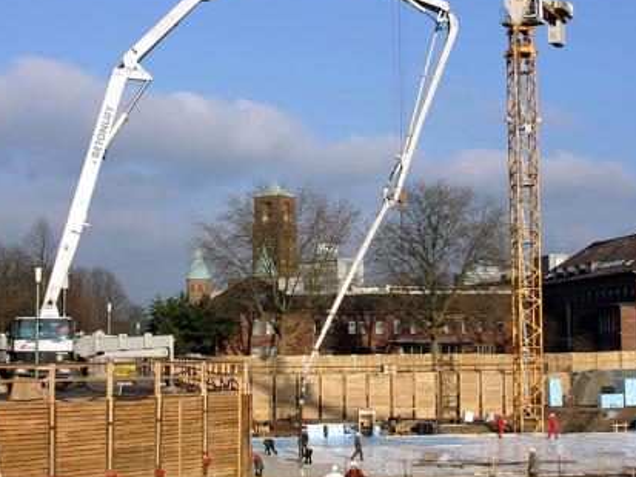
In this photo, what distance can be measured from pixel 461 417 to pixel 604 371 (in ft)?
33.1

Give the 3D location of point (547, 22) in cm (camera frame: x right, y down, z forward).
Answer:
(1266, -1194, 6258)

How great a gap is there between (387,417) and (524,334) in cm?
853

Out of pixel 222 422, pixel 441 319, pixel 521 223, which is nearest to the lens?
pixel 222 422

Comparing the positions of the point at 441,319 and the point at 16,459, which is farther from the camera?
the point at 441,319

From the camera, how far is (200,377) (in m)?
27.3

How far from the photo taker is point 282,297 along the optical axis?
7225 centimetres

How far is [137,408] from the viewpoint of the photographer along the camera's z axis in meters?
25.3

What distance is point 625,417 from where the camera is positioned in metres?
54.6

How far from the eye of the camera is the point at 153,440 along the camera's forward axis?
25462mm

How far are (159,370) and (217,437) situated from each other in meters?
3.30

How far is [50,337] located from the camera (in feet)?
113

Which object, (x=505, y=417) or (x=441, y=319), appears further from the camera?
(x=441, y=319)

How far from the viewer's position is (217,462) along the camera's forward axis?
27517 mm

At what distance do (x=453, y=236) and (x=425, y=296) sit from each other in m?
4.52

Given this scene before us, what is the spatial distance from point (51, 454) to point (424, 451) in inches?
885

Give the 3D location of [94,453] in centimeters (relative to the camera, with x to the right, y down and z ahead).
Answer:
(-480, 462, 2429)

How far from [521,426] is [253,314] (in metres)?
25.3

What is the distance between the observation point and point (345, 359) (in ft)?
209

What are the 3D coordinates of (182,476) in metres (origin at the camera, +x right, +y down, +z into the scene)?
(-3.13, 5.50, 26.18)

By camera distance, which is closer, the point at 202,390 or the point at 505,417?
the point at 202,390

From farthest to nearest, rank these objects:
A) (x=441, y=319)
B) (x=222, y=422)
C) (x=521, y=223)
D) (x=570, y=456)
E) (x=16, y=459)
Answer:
(x=441, y=319), (x=521, y=223), (x=570, y=456), (x=222, y=422), (x=16, y=459)

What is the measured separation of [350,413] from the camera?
195ft
